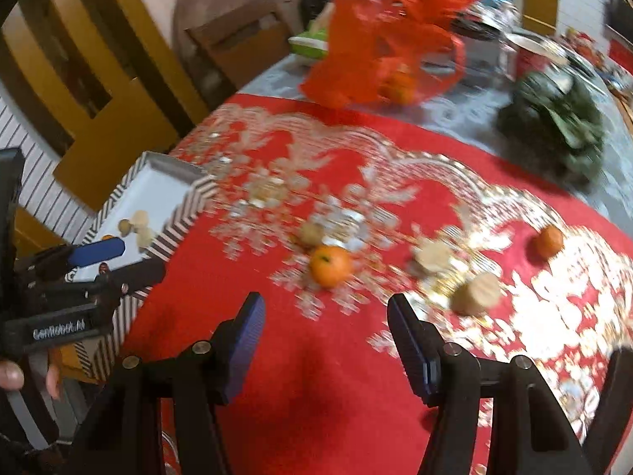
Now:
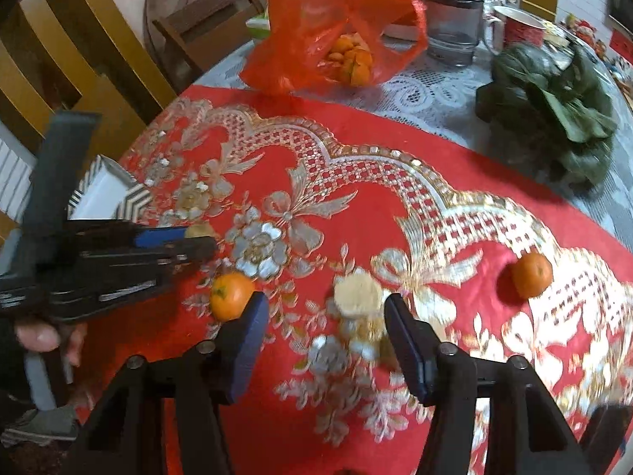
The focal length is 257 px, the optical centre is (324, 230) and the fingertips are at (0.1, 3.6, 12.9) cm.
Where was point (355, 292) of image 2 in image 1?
[435, 255]
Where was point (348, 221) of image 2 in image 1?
[415, 207]
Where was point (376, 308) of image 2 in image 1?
[450, 267]
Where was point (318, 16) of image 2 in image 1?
[380, 46]
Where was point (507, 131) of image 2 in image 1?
[522, 142]
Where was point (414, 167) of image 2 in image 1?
[458, 168]
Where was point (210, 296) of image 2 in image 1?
[314, 263]
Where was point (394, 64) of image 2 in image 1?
[435, 88]
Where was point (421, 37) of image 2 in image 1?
[458, 68]
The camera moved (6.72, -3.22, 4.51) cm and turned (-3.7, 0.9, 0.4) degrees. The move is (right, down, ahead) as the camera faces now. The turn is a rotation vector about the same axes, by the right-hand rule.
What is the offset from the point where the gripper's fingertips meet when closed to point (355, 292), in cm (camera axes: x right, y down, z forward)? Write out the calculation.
In image 1: (435, 255)
Lens distortion: too large to triangulate
Estimated depth ≈ 15.4 cm
Right of the camera = (x − centre x) × depth ÷ focal length = (355 − 324) × 15.4 ÷ 257 = 1.9 cm
Down from the camera = (y − centre y) × depth ÷ focal length = (292 − 230) × 15.4 ÷ 257 = 3.7 cm
From the fingertips = (right, down, depth) − fingertips = (1.9, 3.7, 15.4) − (0.1, 3.6, 12.9) = (1.8, 0.1, 2.5) cm
Is that point where the fingertips would close? no
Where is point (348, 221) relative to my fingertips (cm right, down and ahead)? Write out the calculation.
In image 1: (415, 207)
Lens distortion: too large to triangulate
Estimated depth ≈ 19.3 cm
Right of the camera = (x − centre x) × depth ÷ focal length = (348 − 324) × 19.3 ÷ 257 = 1.8 cm
Down from the camera = (y − centre y) × depth ÷ focal length = (221 − 230) × 19.3 ÷ 257 = -0.7 cm
From the fingertips = (right, down, depth) − fingertips = (1.8, -0.7, 19.3) − (0.1, 3.6, 12.9) = (1.7, -4.3, 6.4) cm
Is that point where the fingertips would close? no
